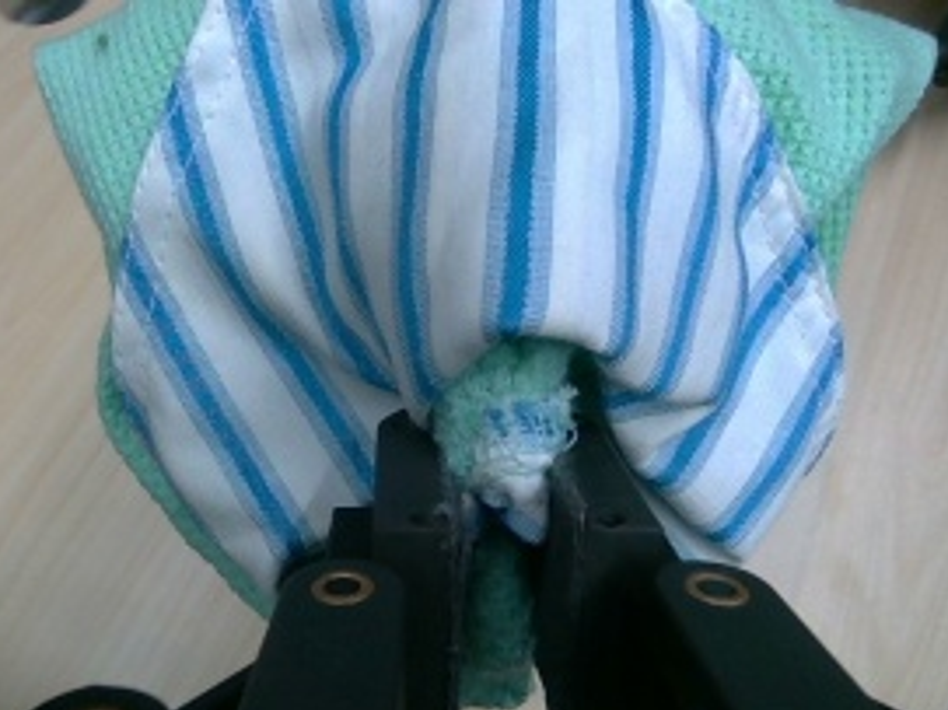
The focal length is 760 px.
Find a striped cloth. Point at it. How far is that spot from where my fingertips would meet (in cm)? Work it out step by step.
Where the fingertips would meet: pixel (481, 470), depth ≈ 11.4 cm
Striped cloth: pixel (456, 176), depth ≈ 7.9 cm
Forward = object depth − fingertip depth = 7.9 − 11.4 = -3.5 cm
Right of the fingertips ≈ -0.5 cm
Down from the fingertips ≈ -3.3 cm
Total distance = √(forward² + right² + down²) = √((-3.5)² + (-0.5)² + (-3.3)²) = 4.8 cm
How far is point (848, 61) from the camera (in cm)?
10.0
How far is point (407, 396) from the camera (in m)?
0.093
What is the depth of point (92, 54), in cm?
11.3
